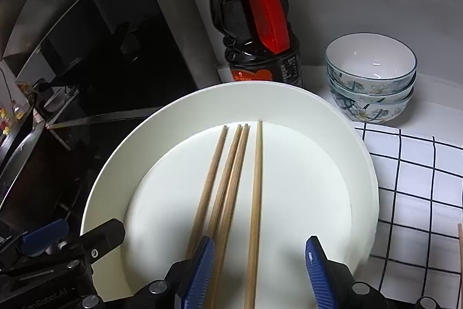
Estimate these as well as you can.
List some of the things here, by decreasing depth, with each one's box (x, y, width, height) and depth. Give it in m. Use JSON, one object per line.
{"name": "wooden chopstick", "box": [206, 125, 36, 114], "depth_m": 0.251}
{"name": "patterned ceramic bowl", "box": [326, 33, 91, 62], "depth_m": 0.246}
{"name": "patterned ceramic bowl", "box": [329, 78, 84, 46], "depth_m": 0.241}
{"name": "wooden chopstick", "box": [185, 125, 43, 134], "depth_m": 0.231}
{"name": "patterned ceramic bowl", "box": [327, 66, 89, 37], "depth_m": 0.216}

